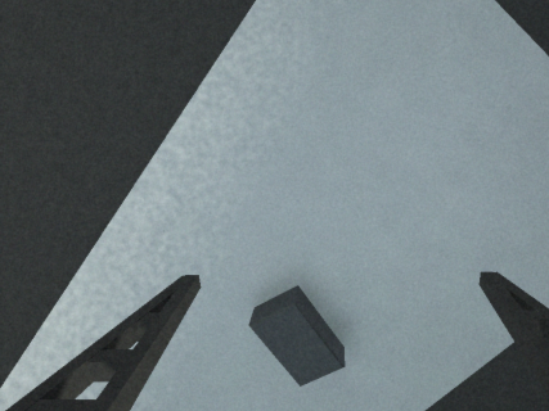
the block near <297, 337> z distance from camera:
23.1 cm
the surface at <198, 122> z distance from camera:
20.2 cm
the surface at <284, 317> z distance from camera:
22.6 cm
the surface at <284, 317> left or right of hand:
left
